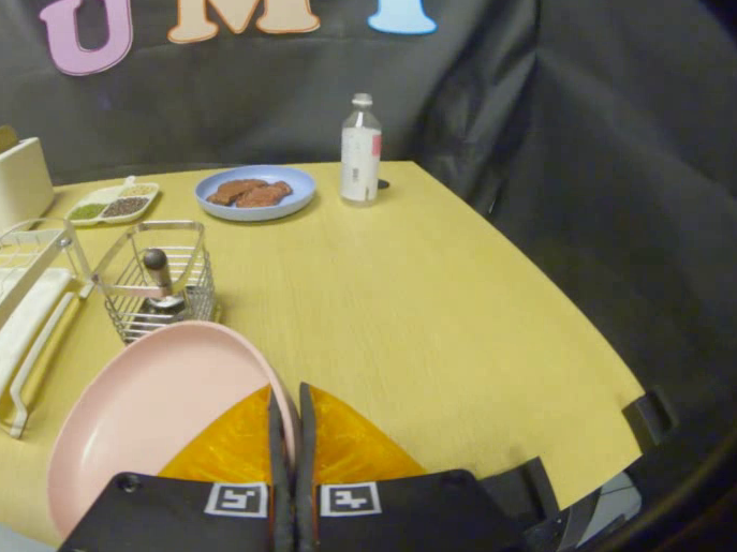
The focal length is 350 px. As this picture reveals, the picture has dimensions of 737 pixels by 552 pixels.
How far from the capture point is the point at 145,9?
0.44 meters

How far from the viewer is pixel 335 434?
0.341ft

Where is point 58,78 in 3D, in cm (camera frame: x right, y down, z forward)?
(-73.3, -56.5, 46.7)

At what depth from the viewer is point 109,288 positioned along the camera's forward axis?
0.20 m

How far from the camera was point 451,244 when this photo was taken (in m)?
0.48

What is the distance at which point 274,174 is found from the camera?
58.5 centimetres

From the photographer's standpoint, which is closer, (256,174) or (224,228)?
(224,228)

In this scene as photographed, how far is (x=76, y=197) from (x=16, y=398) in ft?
1.82

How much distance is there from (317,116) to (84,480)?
818mm

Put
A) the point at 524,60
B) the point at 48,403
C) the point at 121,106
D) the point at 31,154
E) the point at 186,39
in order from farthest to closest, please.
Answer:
the point at 524,60 → the point at 121,106 → the point at 186,39 → the point at 31,154 → the point at 48,403

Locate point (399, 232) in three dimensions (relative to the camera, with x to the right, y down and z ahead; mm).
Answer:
(46, -71, 497)

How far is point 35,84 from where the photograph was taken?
17.45 inches

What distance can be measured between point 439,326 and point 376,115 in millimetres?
599

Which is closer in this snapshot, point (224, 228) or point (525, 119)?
point (224, 228)

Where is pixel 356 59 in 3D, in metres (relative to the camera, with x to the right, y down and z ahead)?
(0.002, -0.545, 0.641)

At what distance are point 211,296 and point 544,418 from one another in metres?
0.34

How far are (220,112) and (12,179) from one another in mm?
494

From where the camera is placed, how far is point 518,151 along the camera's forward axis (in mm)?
807

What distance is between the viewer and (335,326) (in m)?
0.34

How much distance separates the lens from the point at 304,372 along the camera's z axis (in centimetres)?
29.2

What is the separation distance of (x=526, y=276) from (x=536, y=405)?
0.20 metres

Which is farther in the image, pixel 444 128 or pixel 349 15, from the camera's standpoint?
pixel 444 128

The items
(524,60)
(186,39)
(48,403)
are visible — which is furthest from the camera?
(524,60)
